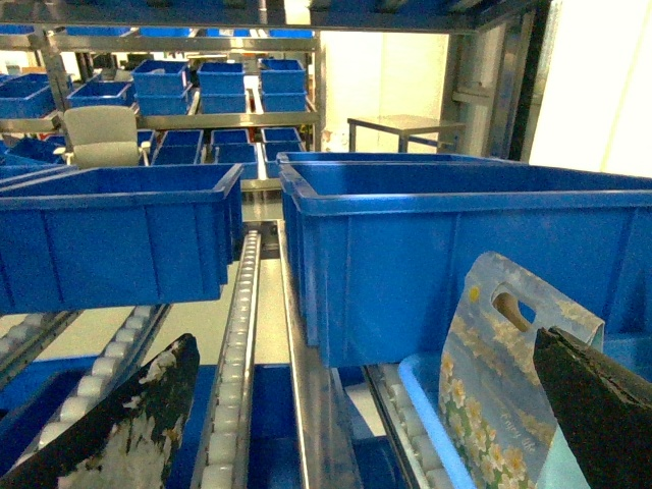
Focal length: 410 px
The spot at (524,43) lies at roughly 80 cm from the camera.
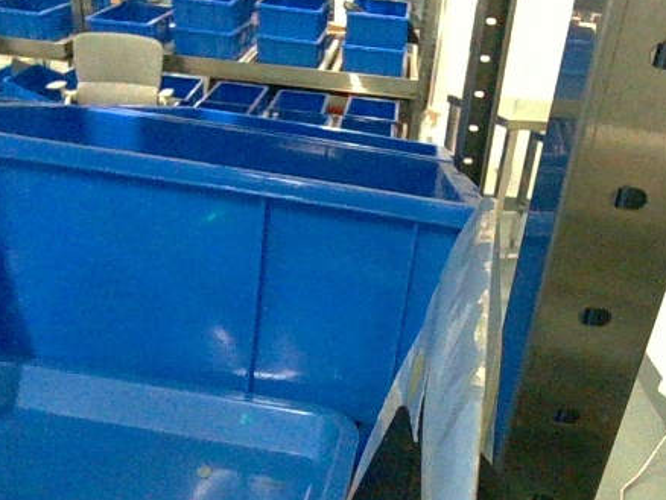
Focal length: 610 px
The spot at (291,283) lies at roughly 41 cm from the camera.
